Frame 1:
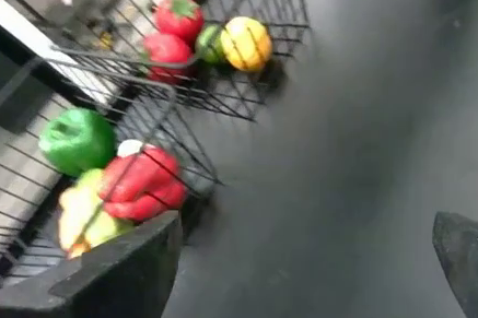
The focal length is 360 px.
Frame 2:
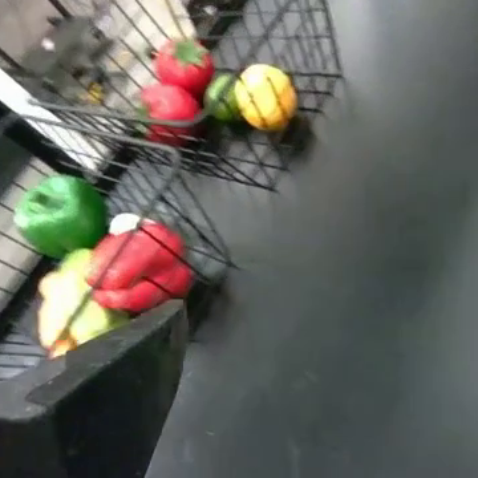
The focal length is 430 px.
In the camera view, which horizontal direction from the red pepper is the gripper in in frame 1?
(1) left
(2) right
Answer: 2
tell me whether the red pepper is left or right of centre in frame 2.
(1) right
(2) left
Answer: 2
